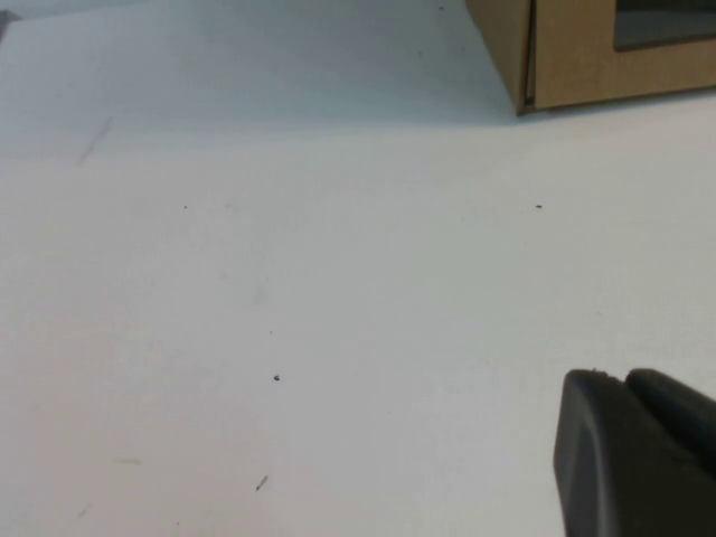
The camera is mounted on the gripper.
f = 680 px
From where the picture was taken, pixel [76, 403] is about 0.306m away.
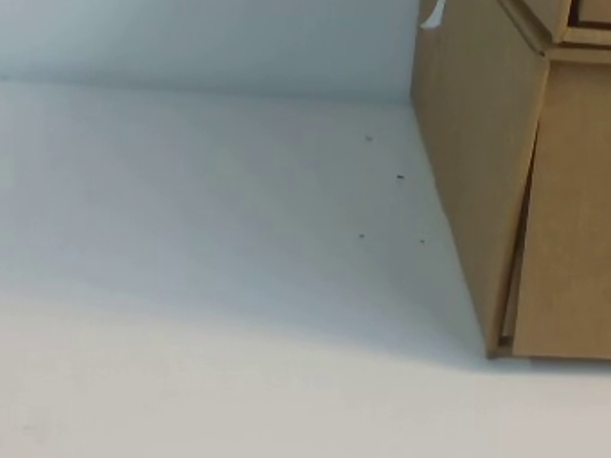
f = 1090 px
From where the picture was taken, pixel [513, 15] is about 0.453m away.
